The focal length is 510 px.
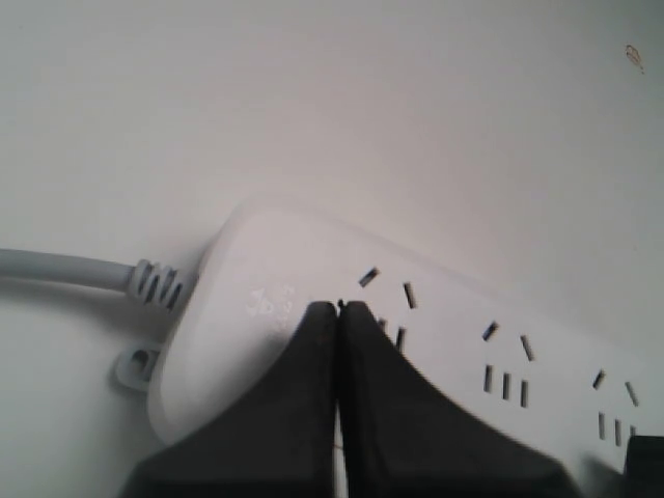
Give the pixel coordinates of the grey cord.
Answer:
(62,265)

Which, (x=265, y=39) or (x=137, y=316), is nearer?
(x=137, y=316)

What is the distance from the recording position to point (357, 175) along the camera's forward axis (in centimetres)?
20.3

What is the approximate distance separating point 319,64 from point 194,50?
54 millimetres

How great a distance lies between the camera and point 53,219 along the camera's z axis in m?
0.148

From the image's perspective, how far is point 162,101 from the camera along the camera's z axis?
0.181m

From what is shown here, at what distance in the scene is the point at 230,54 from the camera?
0.203 m

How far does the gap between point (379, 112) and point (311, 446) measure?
183 millimetres

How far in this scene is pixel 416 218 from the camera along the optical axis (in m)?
0.206

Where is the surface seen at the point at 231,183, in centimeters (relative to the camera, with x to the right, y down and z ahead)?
(-3.4, -1.5, 17.7)

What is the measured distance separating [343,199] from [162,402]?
0.334 ft

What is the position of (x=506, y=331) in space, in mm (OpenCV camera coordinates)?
(57, 34, 164)

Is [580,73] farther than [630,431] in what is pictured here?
Yes

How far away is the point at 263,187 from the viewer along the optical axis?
0.181 m

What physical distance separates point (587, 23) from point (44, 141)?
0.331m

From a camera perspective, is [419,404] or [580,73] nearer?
[419,404]

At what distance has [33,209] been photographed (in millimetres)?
147

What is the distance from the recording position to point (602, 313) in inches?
8.83
